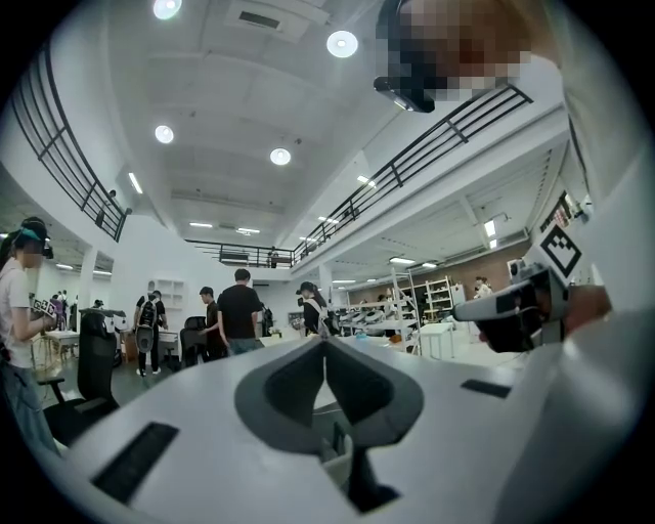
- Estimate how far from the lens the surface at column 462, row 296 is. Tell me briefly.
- The range from the camera to the surface at column 462, row 296 is 204.9 inches.
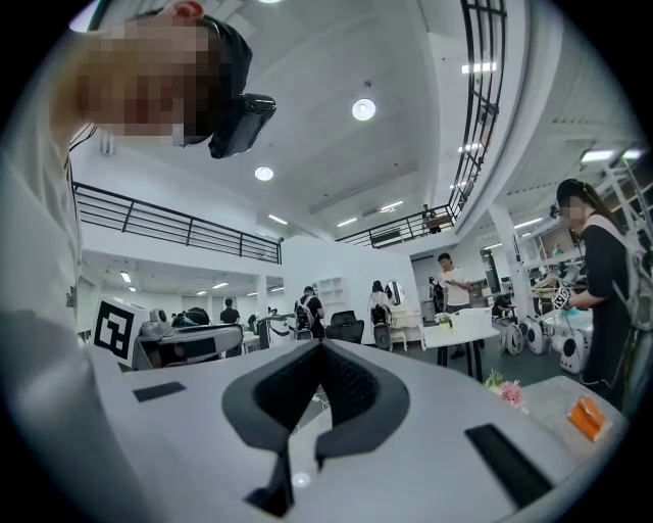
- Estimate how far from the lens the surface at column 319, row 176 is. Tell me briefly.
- The range from the camera to the surface at column 319, row 176 is 216.8 inches.
